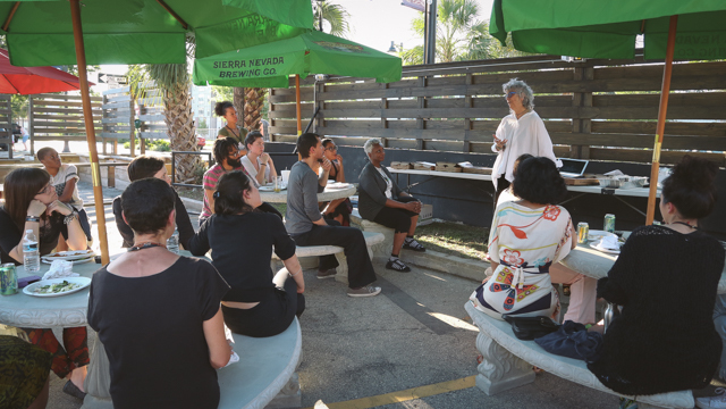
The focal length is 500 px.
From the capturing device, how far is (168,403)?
6.48ft

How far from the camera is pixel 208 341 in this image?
1991mm

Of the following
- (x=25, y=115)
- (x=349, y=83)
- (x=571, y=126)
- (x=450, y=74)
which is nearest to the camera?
(x=571, y=126)

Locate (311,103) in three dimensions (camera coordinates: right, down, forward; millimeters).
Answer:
(-1120, -2179, 10820)

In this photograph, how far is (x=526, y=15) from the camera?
313 centimetres

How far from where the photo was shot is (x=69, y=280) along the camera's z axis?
9.41ft

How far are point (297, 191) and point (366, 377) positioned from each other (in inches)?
78.4

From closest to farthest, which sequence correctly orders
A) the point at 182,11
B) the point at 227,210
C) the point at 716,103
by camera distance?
the point at 227,210, the point at 182,11, the point at 716,103

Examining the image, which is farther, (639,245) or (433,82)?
(433,82)

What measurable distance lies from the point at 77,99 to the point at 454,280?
15324mm

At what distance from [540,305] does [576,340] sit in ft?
1.19

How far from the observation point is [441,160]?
8398 mm

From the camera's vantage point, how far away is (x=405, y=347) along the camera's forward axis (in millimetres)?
3832

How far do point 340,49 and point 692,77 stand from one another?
168 inches

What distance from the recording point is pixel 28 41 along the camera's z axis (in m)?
4.35

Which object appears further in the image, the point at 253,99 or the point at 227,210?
the point at 253,99

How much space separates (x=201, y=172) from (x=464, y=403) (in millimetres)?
10918

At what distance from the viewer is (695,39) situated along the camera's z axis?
459cm

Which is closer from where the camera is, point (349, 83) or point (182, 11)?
point (182, 11)

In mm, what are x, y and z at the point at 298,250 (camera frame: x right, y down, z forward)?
(-613, 439, 4770)

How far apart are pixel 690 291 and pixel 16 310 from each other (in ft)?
10.5

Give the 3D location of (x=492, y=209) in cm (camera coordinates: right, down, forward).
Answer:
(200, 8, 769)

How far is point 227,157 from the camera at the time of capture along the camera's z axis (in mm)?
4977
